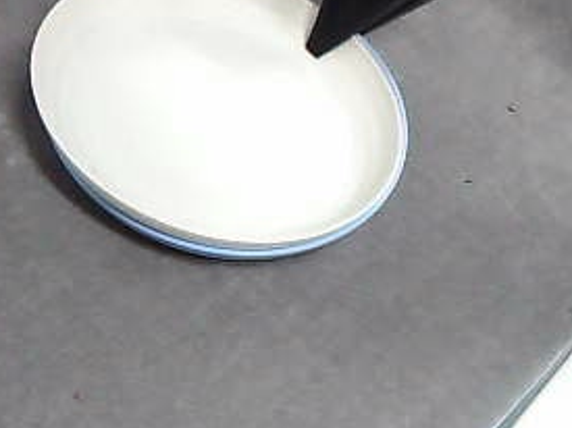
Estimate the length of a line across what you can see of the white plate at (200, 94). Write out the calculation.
True size: about 20.7 cm
Edges: (33, 39), (396, 184)
Apparent size = sqrt((396 - 33)^2 + (184 - 39)^2) = 391 px
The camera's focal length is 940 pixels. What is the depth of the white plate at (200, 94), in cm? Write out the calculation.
Depth = focal length * true size / apparent size = 940 * 20.7 / 391 = 49.8 cm
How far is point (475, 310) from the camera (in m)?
0.52
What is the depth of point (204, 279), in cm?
48.0
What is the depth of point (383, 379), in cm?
47.5
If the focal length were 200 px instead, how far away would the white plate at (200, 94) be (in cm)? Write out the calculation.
Depth = focal length * true size / apparent size = 200 * 20.7 / 391 = 10.6 cm
